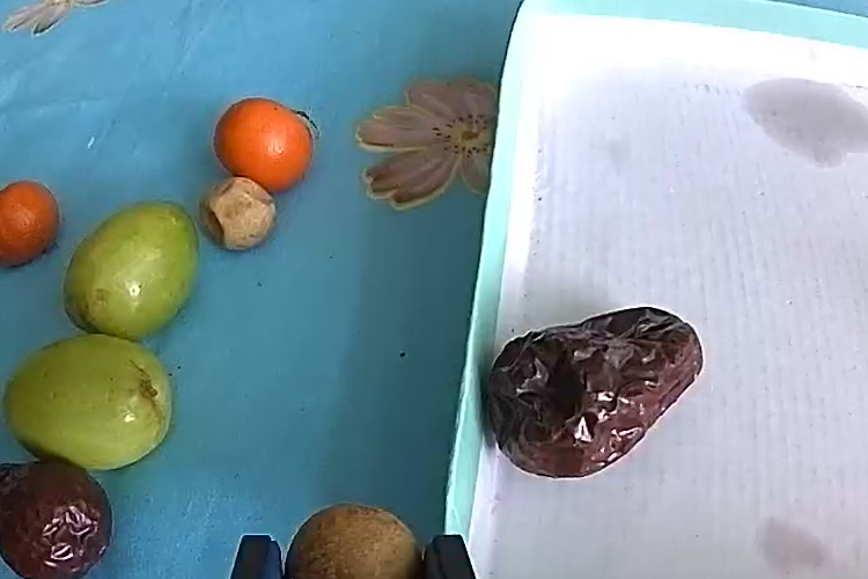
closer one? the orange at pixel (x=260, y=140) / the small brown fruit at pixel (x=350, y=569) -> The small brown fruit.
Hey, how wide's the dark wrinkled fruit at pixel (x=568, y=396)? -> 3.1 cm.
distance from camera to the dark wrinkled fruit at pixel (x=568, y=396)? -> 14.4 cm.
